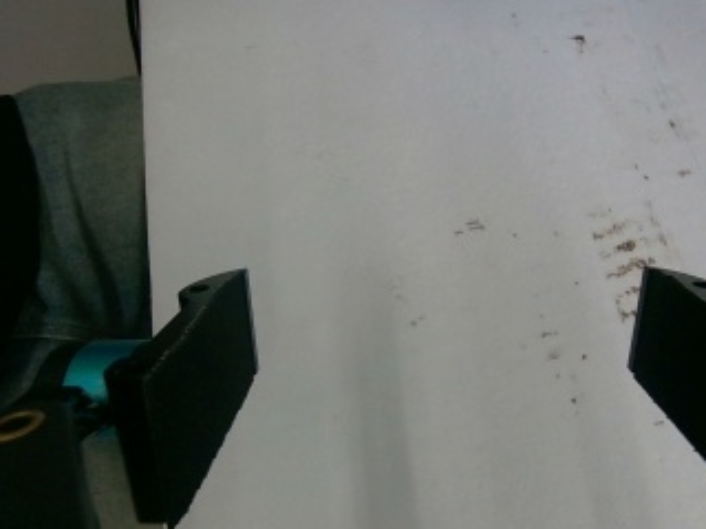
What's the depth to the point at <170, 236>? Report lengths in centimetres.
24.7
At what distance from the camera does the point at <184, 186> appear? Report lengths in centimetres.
25.6
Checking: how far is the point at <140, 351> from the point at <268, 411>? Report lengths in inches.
6.1
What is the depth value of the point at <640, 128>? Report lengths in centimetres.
26.1
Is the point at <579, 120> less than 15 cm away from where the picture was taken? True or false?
False.
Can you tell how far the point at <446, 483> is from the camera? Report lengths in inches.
8.2
